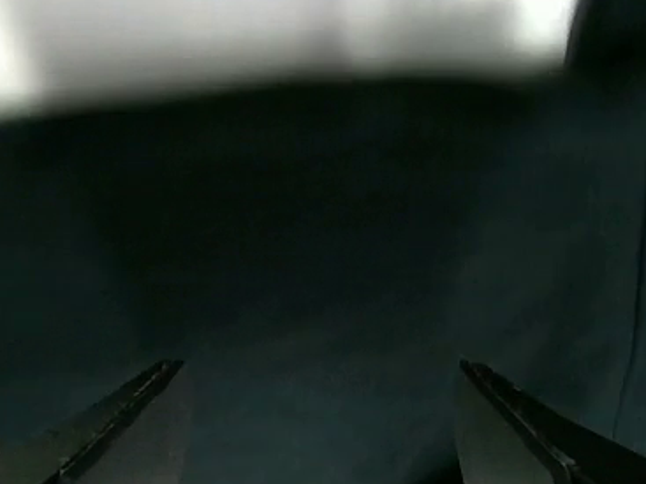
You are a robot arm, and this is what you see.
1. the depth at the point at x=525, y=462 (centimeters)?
around 9.4 cm
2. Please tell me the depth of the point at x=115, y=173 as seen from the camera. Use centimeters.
around 12.3 cm
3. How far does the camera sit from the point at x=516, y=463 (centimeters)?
around 9.9 cm
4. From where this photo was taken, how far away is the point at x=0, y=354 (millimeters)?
around 165 mm
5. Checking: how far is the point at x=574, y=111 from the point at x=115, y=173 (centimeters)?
around 8.2 cm
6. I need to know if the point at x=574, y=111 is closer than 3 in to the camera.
no
